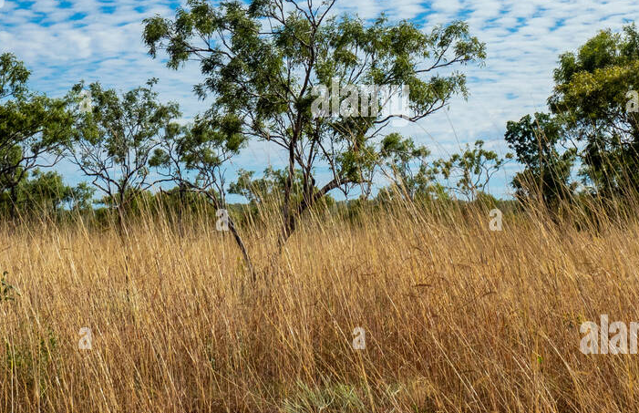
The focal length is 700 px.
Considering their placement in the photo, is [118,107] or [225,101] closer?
[225,101]

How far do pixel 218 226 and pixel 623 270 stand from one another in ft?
12.6

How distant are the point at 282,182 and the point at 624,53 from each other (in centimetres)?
1386

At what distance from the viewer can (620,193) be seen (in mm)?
6838

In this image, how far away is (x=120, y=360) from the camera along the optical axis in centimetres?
463

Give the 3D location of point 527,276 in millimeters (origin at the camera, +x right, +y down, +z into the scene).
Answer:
(1459, 488, 4867)

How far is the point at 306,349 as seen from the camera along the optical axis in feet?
15.8

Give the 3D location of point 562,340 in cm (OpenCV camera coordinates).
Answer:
(146, 80, 417)

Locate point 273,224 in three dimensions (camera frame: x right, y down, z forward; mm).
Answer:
(-388, 151, 6141)

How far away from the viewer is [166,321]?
5116 millimetres

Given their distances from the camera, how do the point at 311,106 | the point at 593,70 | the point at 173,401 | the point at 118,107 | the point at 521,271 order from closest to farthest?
the point at 173,401 < the point at 521,271 < the point at 311,106 < the point at 593,70 < the point at 118,107

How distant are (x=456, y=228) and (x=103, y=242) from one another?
4.14 metres

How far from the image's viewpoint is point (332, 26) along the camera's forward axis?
11620 mm

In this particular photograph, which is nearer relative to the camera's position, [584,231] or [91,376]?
[91,376]

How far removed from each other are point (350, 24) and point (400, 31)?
953 mm

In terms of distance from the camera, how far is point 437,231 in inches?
210

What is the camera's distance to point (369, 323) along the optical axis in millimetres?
5052

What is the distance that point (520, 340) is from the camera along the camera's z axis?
397cm

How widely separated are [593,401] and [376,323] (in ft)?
5.90

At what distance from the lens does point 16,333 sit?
5.07 m

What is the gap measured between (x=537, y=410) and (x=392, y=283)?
6.50ft

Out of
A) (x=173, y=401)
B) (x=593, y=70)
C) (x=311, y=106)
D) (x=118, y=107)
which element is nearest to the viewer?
(x=173, y=401)

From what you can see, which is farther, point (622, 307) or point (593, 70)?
point (593, 70)
